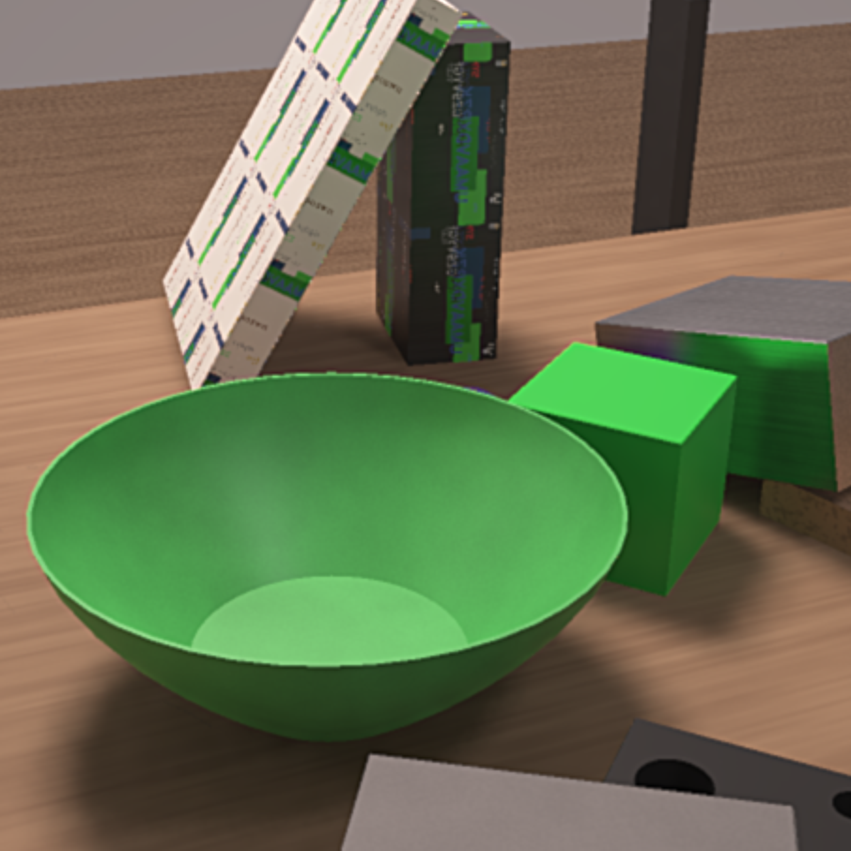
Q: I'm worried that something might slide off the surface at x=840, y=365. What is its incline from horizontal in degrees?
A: 76 degrees
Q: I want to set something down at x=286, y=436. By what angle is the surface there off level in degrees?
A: 55 degrees
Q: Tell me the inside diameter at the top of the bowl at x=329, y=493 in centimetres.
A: 15.5 centimetres
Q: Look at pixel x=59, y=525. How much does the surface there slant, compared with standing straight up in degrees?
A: 30 degrees
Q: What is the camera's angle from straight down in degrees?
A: 64 degrees
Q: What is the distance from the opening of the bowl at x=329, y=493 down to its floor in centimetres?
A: 4.9 centimetres
